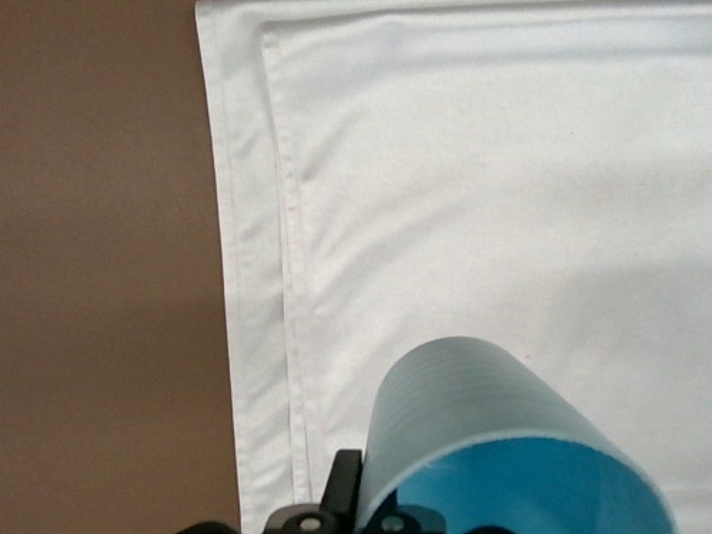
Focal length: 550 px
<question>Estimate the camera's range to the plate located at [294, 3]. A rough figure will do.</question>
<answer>There isn't a plate in this view.</answer>
<question>how far away is the surface at [316, 473] from the surface at [558, 403]
A rough figure will do.</question>
<answer>About 300 mm apart.</answer>
<question>Any cloth in view?</question>
<answer>Yep.</answer>
<question>Is the surface at [475, 426] nearer to the point the photo was taken from than the surface at [514, 154]?</question>
<answer>Yep.</answer>
<question>Locate the cup with one point.</question>
<answer>[511, 463]</answer>
